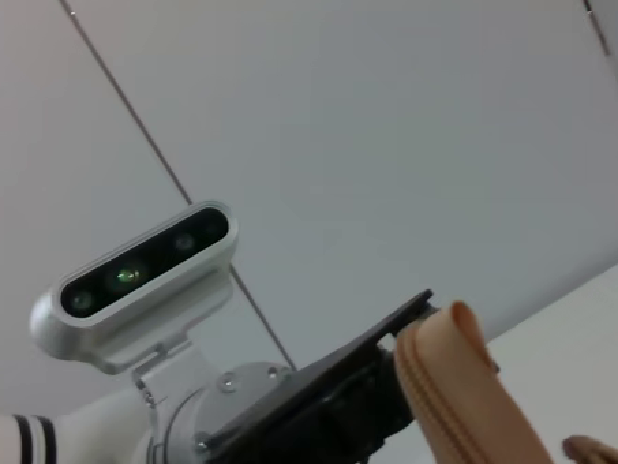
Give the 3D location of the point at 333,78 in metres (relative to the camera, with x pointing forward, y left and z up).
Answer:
(0.744, -0.022, 0.138)

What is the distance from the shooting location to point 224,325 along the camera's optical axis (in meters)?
0.782

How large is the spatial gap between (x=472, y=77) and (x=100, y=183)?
34.8 centimetres

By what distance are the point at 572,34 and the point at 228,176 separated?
34.3 cm

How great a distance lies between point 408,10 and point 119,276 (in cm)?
50.0

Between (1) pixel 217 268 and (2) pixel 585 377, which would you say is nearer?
(1) pixel 217 268

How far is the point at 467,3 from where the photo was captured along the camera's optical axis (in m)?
0.743

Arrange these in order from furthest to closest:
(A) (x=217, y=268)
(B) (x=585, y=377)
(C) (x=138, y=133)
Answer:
(C) (x=138, y=133)
(B) (x=585, y=377)
(A) (x=217, y=268)

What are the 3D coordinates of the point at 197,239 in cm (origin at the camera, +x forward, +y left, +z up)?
(32.6, 4.4, -0.3)

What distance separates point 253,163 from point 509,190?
247 mm

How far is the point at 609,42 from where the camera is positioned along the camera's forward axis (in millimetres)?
748

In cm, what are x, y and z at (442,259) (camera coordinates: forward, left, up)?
(79.3, -13.0, -2.7)

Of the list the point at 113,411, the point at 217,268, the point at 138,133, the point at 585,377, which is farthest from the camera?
the point at 138,133

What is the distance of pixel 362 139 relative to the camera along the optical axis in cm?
75.9

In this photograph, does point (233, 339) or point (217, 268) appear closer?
point (217, 268)

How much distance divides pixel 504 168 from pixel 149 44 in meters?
0.341

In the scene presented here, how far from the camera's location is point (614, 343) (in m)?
0.672

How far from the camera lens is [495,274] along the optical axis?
2.632ft

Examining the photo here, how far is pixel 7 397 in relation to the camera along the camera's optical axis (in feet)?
2.514

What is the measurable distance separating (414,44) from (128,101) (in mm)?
256

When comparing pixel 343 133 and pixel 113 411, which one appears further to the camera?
pixel 343 133

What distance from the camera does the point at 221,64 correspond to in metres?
0.730

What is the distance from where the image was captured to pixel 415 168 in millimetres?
771
